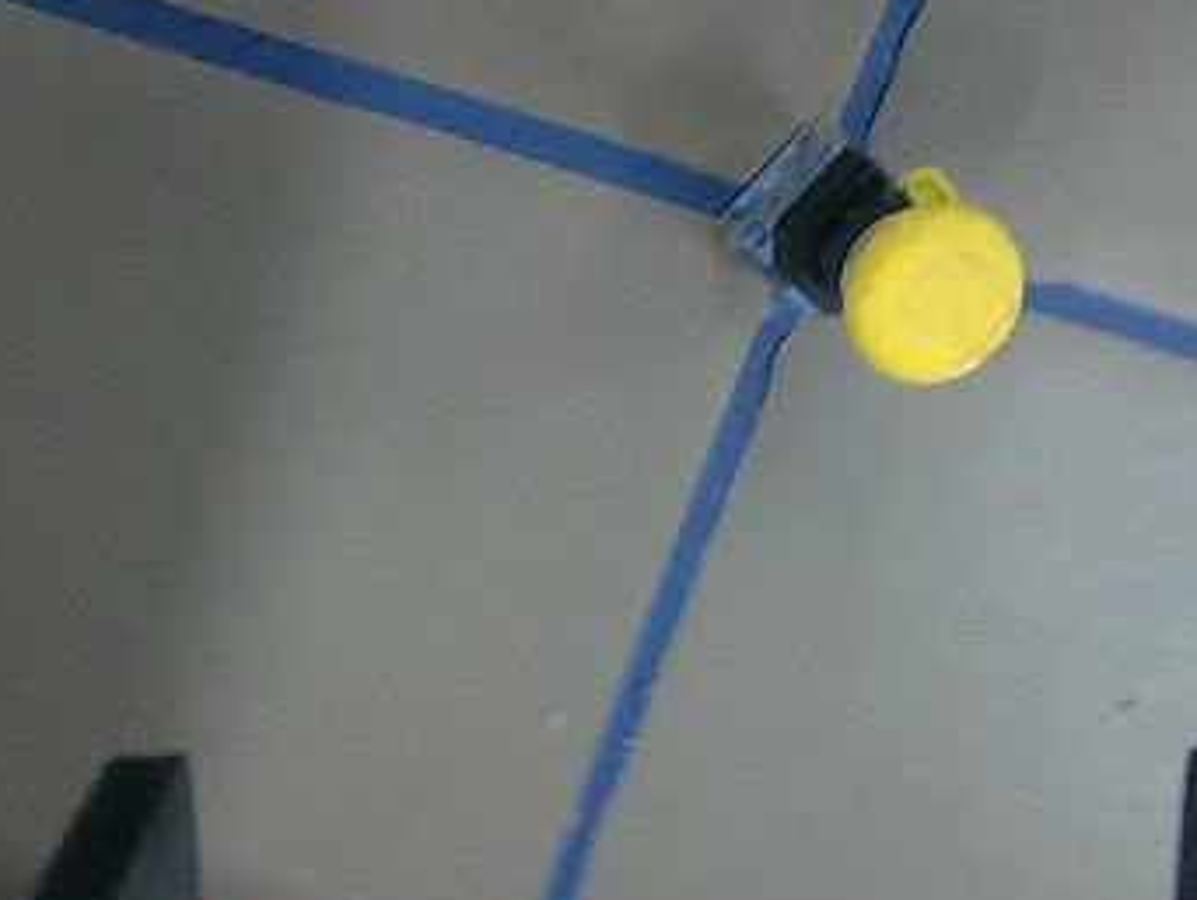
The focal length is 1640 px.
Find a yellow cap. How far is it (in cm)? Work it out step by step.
Position in the image: (932, 285)
Endpoints: (872, 361), (989, 217)
Apparent size = sqrt((989 - 872)^2 + (361 - 217)^2) = 186 px
True size ≈ 3.6 cm
Distance = focal length * true size / apparent size = 1640 * 3.6 / 186 = 31.7 cm
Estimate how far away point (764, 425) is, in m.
0.42
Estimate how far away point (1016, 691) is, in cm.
46.7
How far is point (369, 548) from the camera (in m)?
0.40
